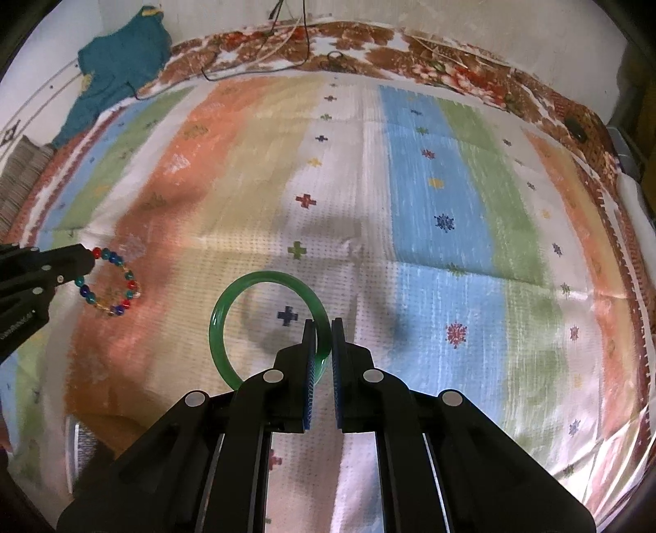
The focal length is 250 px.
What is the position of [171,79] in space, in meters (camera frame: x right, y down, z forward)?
(-0.420, -0.507, 0.434)

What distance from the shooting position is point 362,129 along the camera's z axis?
0.30 m

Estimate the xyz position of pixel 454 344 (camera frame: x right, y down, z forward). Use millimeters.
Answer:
(105, 63, 182)

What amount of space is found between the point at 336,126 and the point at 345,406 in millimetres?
331

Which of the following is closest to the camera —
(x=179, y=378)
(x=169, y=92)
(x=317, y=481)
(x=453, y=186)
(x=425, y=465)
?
(x=425, y=465)

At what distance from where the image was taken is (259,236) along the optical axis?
0.721 feet

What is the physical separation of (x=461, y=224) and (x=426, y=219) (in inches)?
1.61

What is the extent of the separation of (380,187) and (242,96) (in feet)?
1.01

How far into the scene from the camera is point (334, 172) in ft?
0.85

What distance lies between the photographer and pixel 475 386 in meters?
0.17

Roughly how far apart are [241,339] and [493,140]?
1.555ft

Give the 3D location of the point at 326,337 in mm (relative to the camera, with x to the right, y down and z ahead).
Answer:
(-1, 34, 121)

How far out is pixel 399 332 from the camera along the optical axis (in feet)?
0.61

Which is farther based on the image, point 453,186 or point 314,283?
point 453,186

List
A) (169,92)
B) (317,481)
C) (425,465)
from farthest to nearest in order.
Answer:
(169,92)
(317,481)
(425,465)

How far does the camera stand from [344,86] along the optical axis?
367 millimetres

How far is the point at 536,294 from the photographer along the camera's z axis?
0.20 m

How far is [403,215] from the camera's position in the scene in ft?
0.78

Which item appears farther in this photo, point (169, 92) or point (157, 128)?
point (169, 92)

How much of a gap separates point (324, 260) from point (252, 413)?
15.8 centimetres

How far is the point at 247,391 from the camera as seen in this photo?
0.07 meters

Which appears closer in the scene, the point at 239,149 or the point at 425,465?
the point at 425,465

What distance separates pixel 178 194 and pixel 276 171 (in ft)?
0.39
